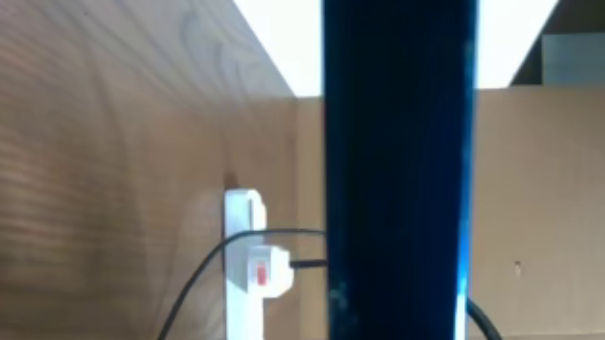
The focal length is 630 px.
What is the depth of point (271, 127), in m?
0.858
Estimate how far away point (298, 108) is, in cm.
106.3
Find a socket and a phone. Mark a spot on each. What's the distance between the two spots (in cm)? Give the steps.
Socket: at (244, 308), depth ≈ 61.5 cm
Phone: at (402, 239), depth ≈ 5.3 cm
Gap in the image plane ≈ 16.5 cm
Depth gap = 61.5 - 5.3 = 56.2 cm
Total distance = sqrt(gap in the image plane^2 + depth gap^2) = sqrt(16.5^2 + 56.2^2) = 58.6 cm
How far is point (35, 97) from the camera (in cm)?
30.1
